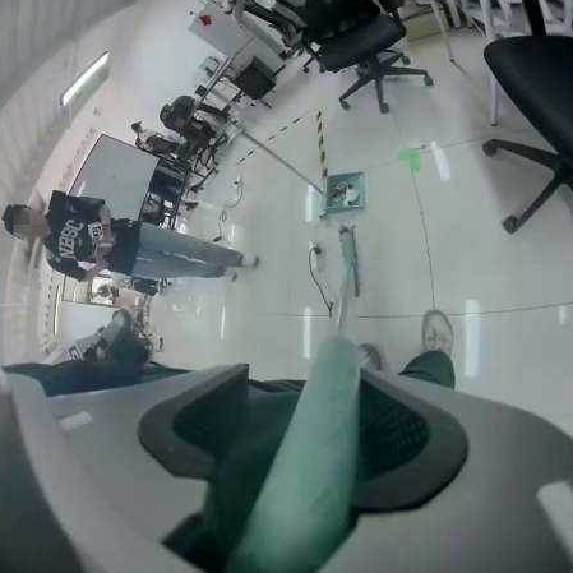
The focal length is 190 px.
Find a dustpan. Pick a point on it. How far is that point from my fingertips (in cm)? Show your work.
Where the fingertips would meet: pixel (288, 367), depth: about 10.7 cm
Dustpan: pixel (345, 190), depth: about 105.6 cm
Ahead = object depth - fingertip depth = 105.6 - 10.7 = 94.9 cm
Right of the fingertips: about 26.8 cm
Down from the fingertips: about -55.8 cm
Distance = sqrt(ahead^2 + right^2 + down^2) = sqrt(94.9^2 + 26.8^2 + (-55.8)^2) = 113.3 cm
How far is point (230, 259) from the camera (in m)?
1.57
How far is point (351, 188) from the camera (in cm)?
104.7
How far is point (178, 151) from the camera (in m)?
2.62
